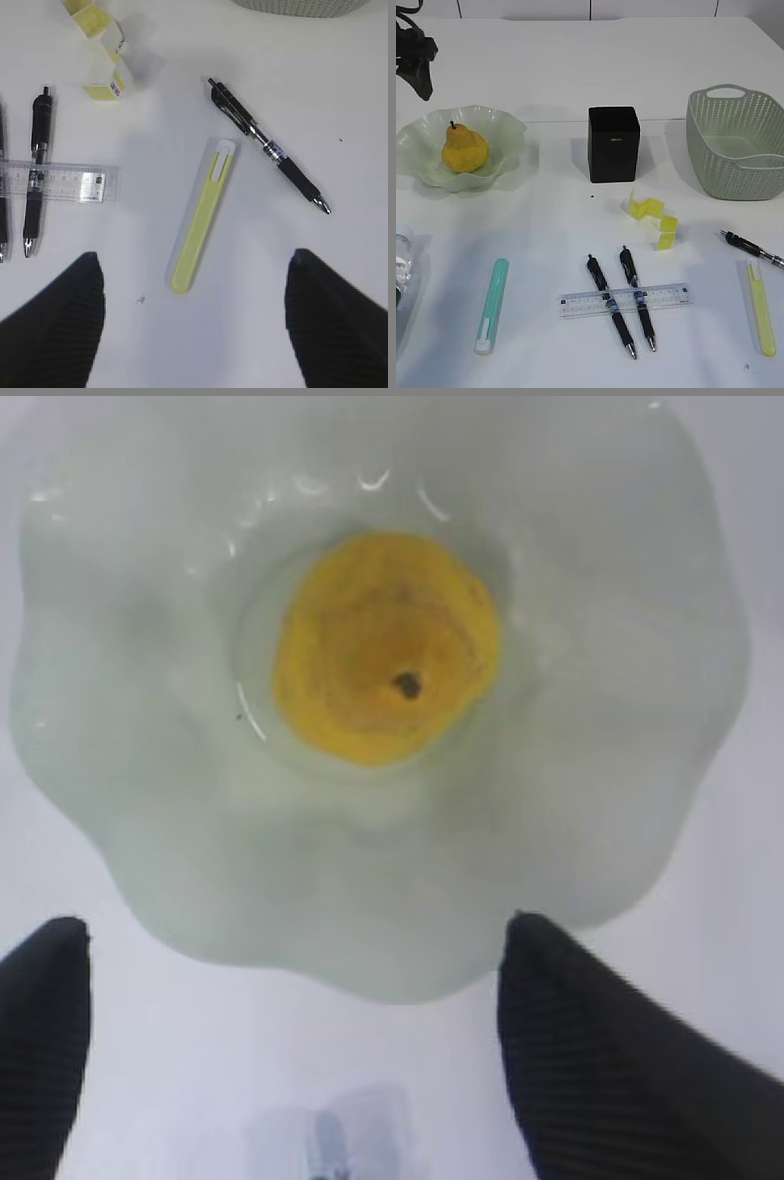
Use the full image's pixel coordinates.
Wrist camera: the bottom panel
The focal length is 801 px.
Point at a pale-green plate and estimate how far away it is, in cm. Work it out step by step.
Location: (136, 772)
Edge pixels: (12, 699), (740, 699)
Size in the image = 740 − 12 = 728 px
Real size ≈ 26.3 cm
Depth = focal length × real size / size in the image = 801 × 26.3 / 728 = 28.9 cm
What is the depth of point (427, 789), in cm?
29.5
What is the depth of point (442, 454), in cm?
27.8
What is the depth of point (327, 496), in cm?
28.4
